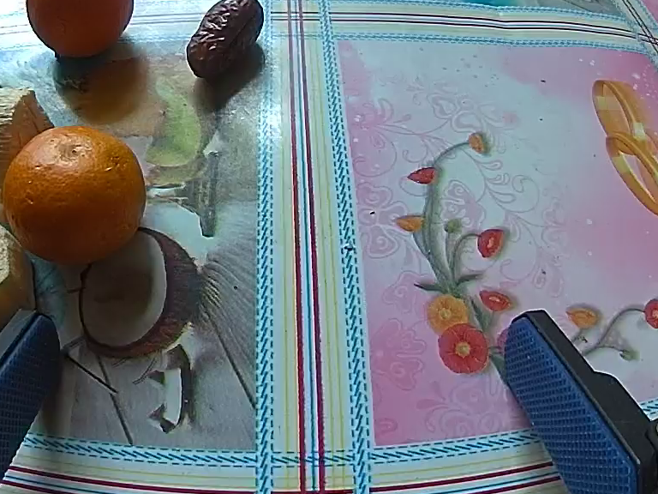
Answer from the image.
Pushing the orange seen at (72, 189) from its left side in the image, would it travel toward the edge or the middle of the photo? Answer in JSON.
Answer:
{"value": "the middle"}
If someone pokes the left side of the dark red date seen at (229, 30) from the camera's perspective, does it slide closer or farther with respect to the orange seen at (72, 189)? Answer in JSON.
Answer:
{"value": "farther"}
